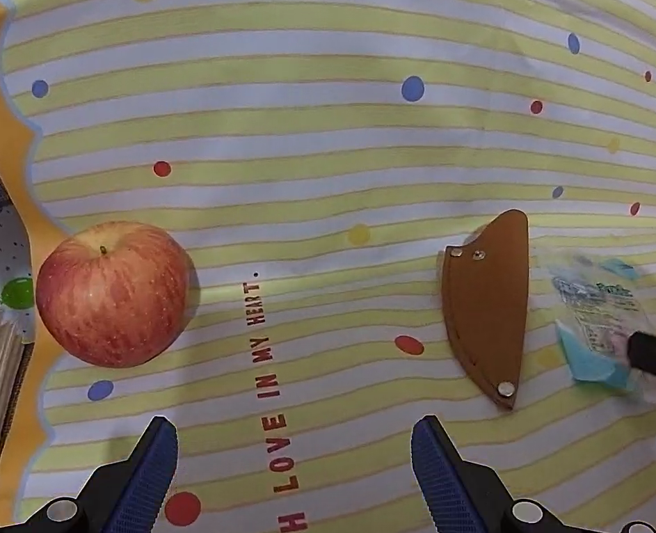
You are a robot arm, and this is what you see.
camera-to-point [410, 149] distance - 9.6 inches
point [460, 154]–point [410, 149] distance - 1.4 inches
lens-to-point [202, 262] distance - 9.7 inches
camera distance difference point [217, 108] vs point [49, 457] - 1.8 inches
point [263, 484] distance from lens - 5.8 inches
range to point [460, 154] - 10.1 inches
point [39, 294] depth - 6.7 inches
